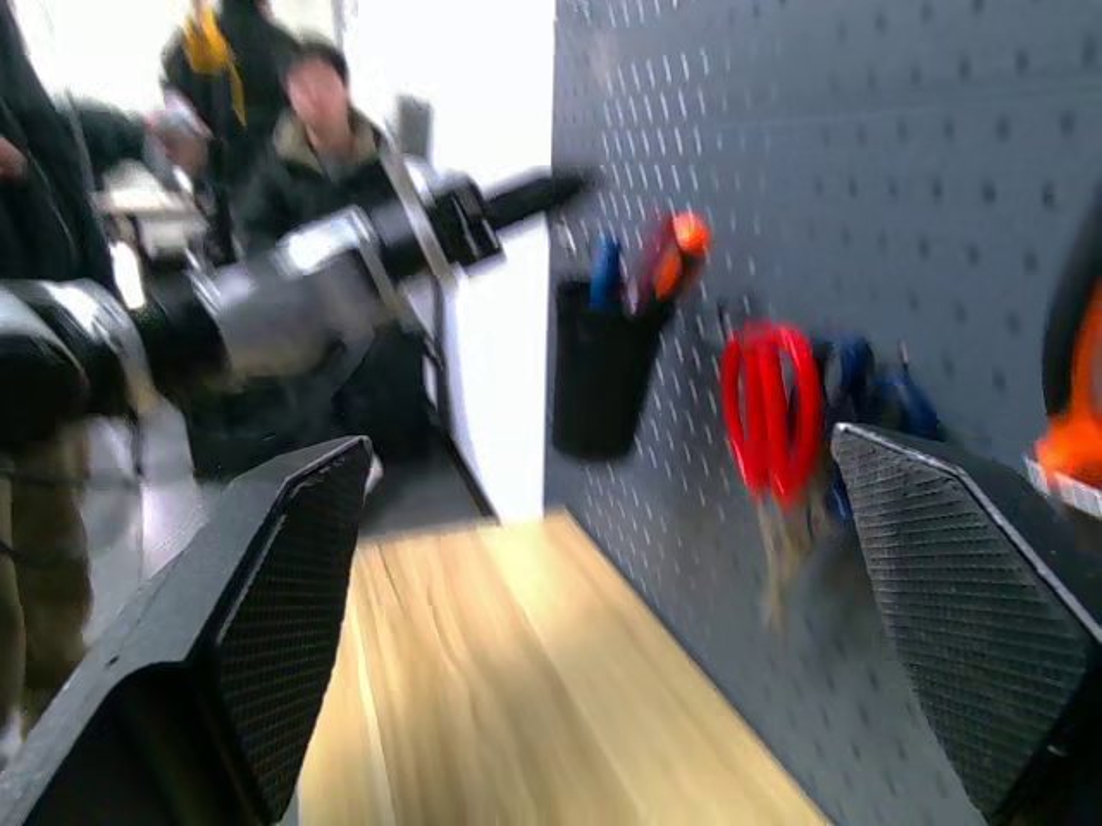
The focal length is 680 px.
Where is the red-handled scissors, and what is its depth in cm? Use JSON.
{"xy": [775, 443], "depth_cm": 31.2}
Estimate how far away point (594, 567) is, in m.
0.63
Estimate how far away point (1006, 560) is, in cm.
6.8
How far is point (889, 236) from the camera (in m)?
0.31
